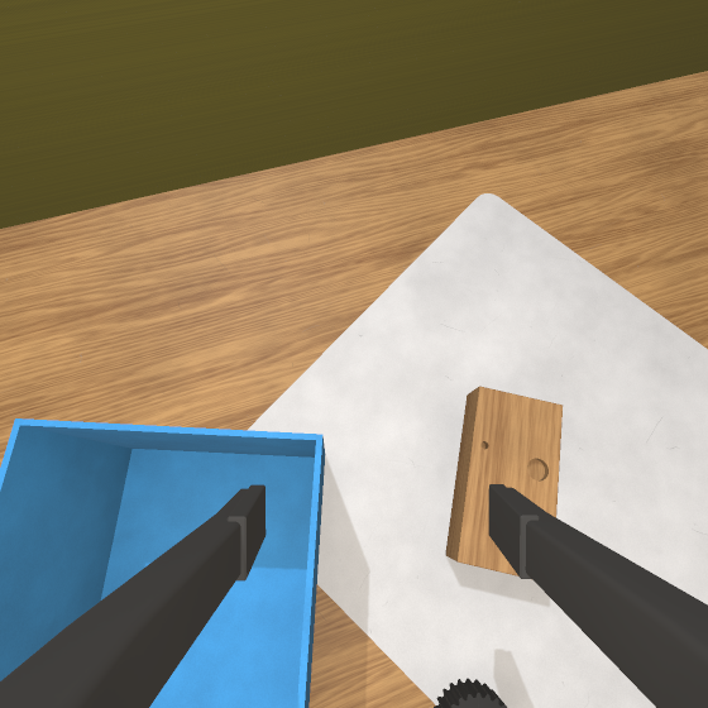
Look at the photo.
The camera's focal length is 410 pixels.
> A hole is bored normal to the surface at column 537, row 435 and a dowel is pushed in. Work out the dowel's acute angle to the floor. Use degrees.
90
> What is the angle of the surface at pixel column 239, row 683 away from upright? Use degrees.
90
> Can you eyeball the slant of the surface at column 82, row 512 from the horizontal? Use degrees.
90
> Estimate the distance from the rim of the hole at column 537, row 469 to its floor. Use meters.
0.005
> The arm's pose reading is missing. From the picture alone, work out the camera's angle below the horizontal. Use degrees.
72
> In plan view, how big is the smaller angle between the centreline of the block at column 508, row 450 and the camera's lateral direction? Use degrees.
78
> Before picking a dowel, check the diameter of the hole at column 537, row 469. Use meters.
0.014
